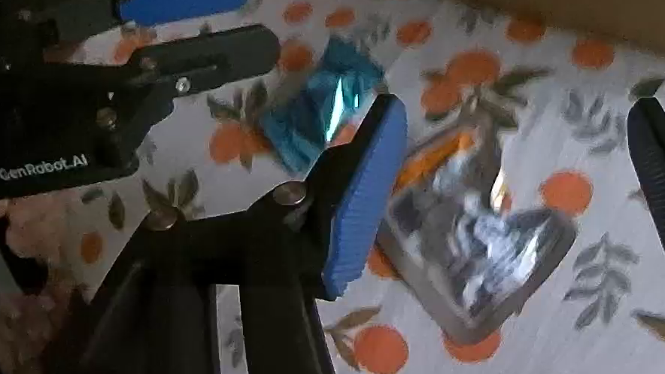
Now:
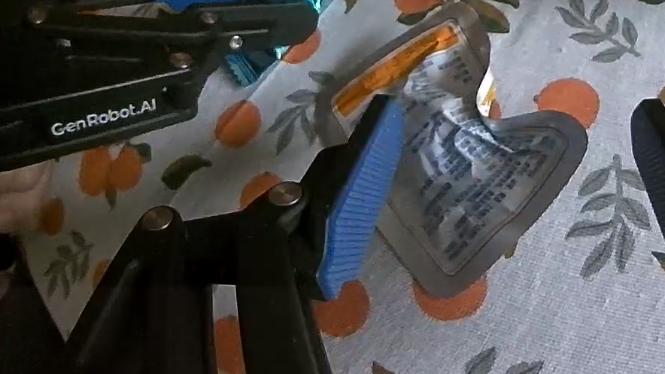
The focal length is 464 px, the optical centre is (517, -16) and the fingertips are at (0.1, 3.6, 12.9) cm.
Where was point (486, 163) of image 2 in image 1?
[498, 246]
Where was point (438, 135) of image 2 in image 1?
[461, 223]
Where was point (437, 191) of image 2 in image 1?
[461, 266]
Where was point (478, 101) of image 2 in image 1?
[492, 196]
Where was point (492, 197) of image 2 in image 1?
[504, 271]
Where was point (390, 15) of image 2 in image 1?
[417, 115]
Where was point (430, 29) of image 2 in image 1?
[452, 133]
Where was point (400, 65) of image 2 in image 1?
[429, 164]
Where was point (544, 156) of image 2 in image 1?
[545, 240]
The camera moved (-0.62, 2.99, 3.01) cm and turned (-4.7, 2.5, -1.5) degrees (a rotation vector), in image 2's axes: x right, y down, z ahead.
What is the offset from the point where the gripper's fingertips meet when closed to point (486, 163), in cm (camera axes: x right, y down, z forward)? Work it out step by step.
In image 1: (498, 246)
Lens distortion: too large to triangulate
Estimated depth ≈ 11.8 cm
Right of the camera ≈ -0.8 cm
Down from the camera ≈ 4.8 cm
Offset = (right, down, depth) - fingertips = (-0.8, 4.8, 11.8) - (0.1, 3.6, 12.9) = (-0.9, 1.2, -1.1) cm
Is that point where the fingertips would close? yes
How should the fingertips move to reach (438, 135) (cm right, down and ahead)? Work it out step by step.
In image 1: (461, 223)
Lens distortion: too large to triangulate
Estimated depth ≈ 12.4 cm
Right of the camera ≈ -2.2 cm
Down from the camera ≈ 4.2 cm
Offset = (right, down, depth) - fingertips = (-2.2, 4.2, 12.4) - (0.1, 3.6, 12.9) = (-2.3, 0.6, -0.5) cm
Is that point where the fingertips would close? maybe
